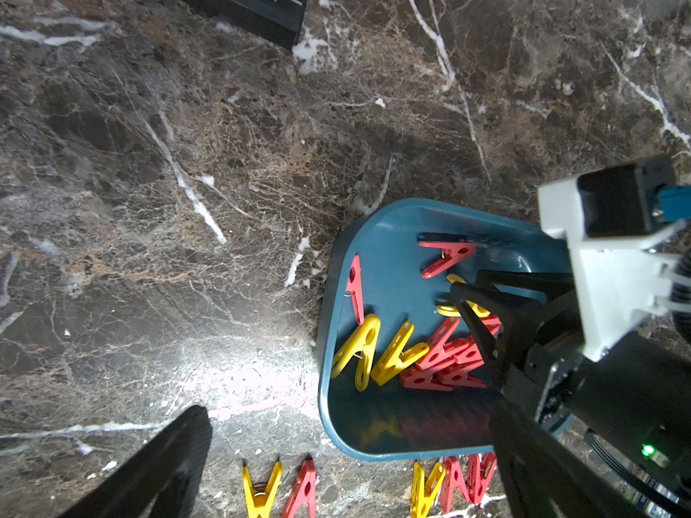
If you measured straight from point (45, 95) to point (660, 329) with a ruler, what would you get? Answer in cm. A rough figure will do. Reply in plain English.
Straight-line distance, point (45, 95) to point (660, 329): 67 cm.

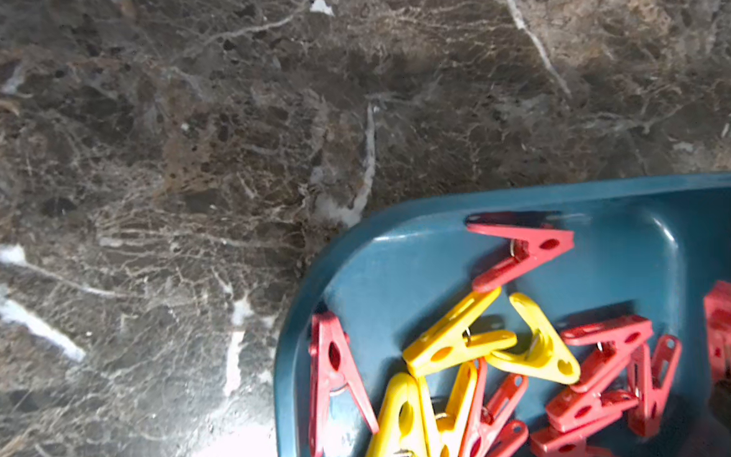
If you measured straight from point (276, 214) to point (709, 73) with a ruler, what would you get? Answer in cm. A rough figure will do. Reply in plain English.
Straight-line distance, point (276, 214) to point (709, 73): 26 cm.

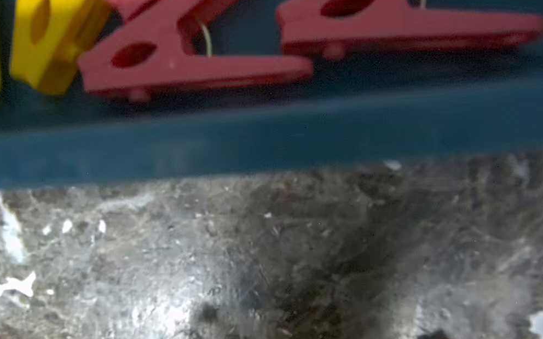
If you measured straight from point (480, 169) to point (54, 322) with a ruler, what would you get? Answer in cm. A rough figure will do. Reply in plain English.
Straight-line distance, point (480, 169) to point (54, 322): 13 cm.

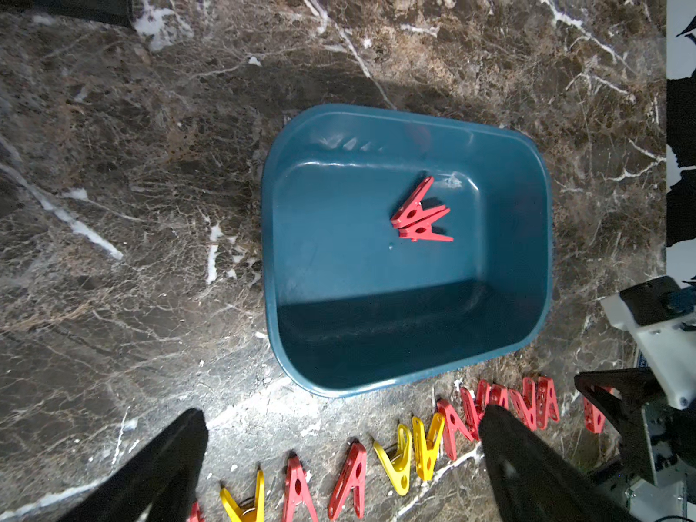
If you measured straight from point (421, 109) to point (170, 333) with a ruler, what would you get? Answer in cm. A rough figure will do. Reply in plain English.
Straight-line distance, point (421, 109) to point (170, 333): 27 cm.

